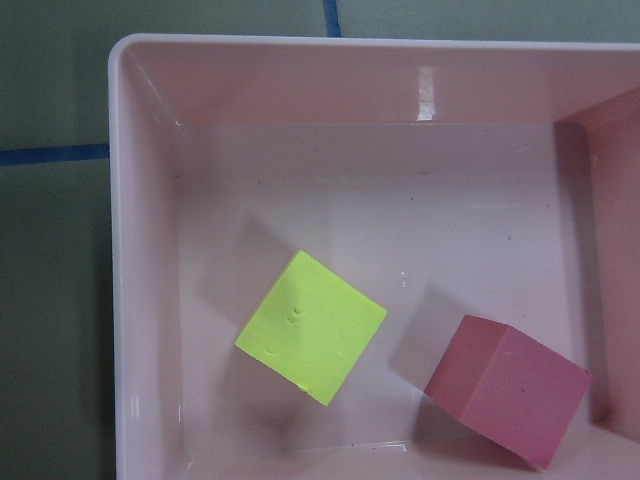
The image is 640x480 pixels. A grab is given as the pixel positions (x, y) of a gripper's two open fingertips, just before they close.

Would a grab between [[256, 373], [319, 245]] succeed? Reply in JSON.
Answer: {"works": true}

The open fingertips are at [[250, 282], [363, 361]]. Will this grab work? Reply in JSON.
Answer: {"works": true}

